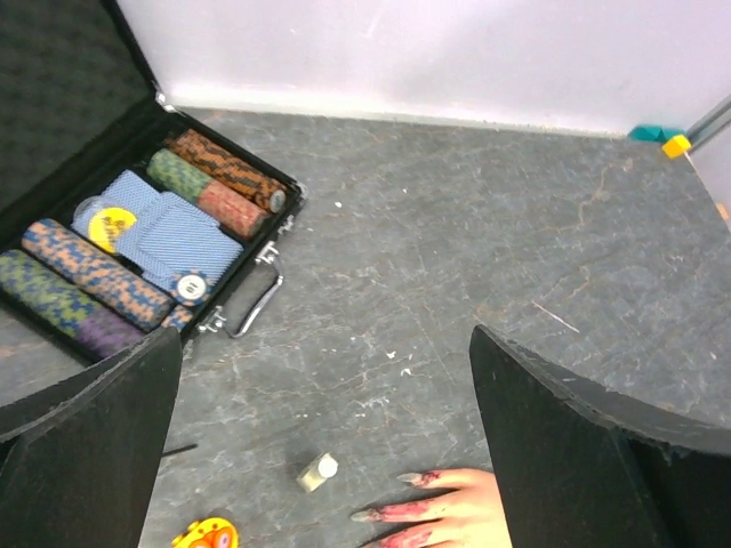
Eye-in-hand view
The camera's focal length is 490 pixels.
Question: What is the depth value of the point at <199, 191>?
a: 31.0 cm
b: 91.5 cm
c: 53.3 cm
Answer: c: 53.3 cm

Question: How much distance separates the camera from the point at <89, 485>?
a: 52.8 cm
b: 8.8 cm
c: 29.0 cm
d: 16.0 cm
Answer: b: 8.8 cm

Question: From the camera, how far is the point at <387, 39>?
a: 63.5 cm
b: 170.5 cm
c: 104.0 cm
Answer: a: 63.5 cm

Question: In this picture, how far from the camera is the point at <675, 354>?
a: 66.5 cm
b: 30.7 cm
Answer: a: 66.5 cm

Question: Which one's nearer, the point at <308, 74> or the point at <350, 362>?
a: the point at <308, 74>
b: the point at <350, 362>
Answer: b: the point at <350, 362>

